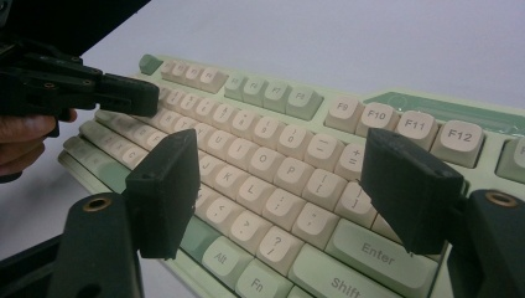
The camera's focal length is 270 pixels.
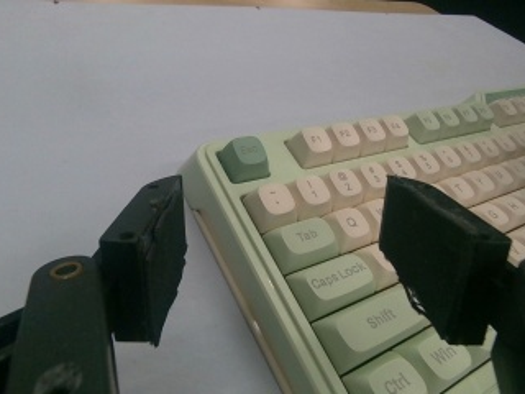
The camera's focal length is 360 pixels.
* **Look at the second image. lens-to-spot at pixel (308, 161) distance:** 17.2 cm
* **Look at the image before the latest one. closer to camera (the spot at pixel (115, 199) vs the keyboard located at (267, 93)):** the spot at pixel (115, 199)
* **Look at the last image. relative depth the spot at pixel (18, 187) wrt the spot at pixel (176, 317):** 2.2 cm
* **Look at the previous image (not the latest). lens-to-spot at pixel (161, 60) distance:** 27.3 cm
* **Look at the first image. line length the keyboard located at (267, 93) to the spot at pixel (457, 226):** 13.4 cm
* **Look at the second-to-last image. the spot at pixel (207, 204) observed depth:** 15.2 cm
